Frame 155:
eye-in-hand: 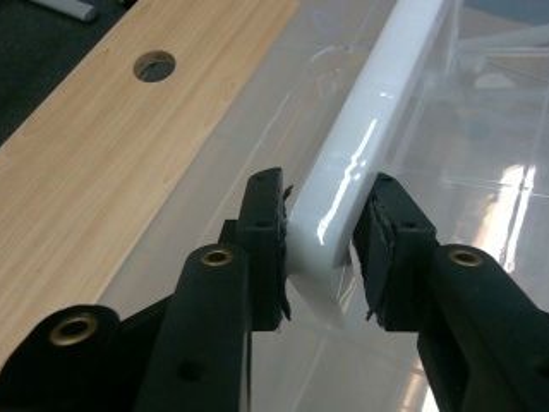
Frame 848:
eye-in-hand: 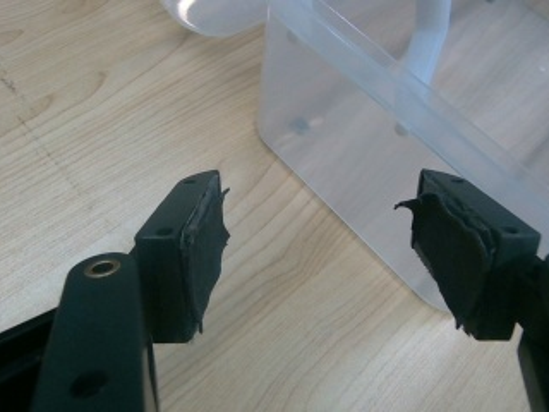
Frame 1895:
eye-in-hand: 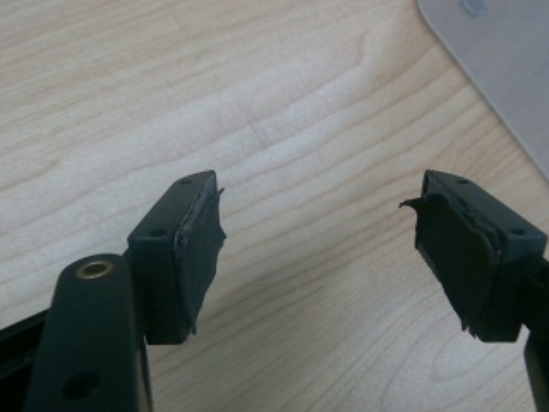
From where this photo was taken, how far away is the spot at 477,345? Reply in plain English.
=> 0.126 m, roughly.
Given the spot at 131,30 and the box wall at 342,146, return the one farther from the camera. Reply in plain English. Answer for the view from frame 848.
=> The spot at 131,30 is the more distant one.
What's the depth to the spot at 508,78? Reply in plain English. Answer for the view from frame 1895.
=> Looks like 0.159 m.
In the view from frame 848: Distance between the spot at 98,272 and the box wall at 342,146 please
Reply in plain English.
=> About 0.127 m.
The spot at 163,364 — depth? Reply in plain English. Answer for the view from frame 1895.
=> The depth is 0.119 m.
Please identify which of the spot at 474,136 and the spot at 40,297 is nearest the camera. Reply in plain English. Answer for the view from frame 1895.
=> The spot at 40,297 is closer to the camera.
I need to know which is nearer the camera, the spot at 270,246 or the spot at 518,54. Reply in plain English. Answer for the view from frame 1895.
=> It looks like the spot at 270,246 is nearer.
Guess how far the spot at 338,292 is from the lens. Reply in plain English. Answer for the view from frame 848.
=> Roughly 0.194 m.
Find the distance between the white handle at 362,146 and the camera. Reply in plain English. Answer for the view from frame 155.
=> About 0.102 m from the camera.
